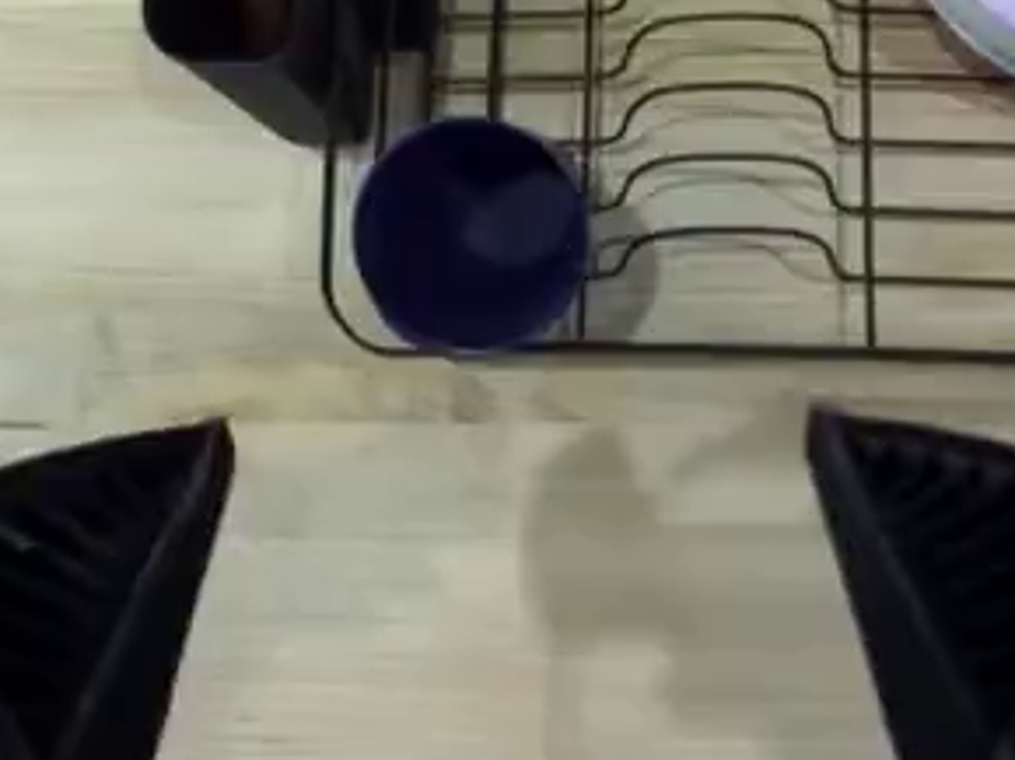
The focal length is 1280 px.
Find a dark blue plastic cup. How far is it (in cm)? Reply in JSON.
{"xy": [474, 208], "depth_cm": 49.4}
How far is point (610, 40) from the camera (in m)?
0.528
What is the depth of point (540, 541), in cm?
49.8
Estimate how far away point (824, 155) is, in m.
0.512
